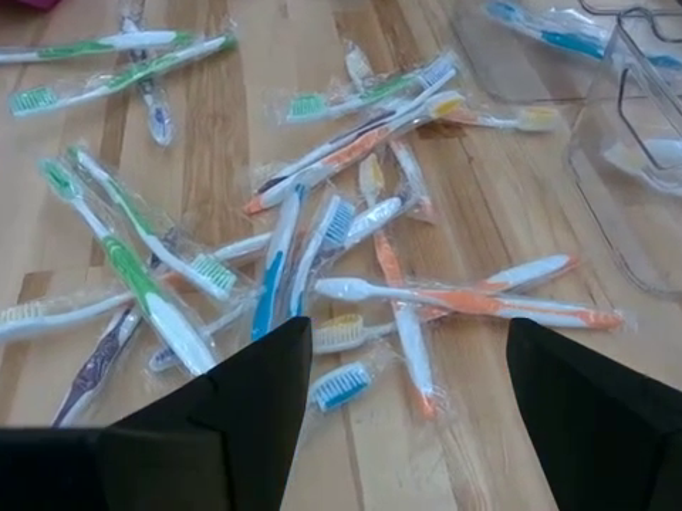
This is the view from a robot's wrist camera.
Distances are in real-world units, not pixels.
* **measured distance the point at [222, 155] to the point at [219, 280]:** 13.3cm
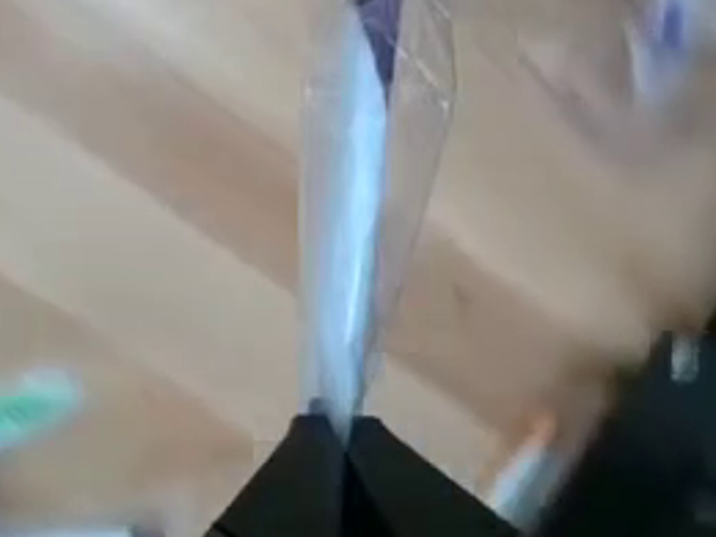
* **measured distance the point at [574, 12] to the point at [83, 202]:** 17.2cm
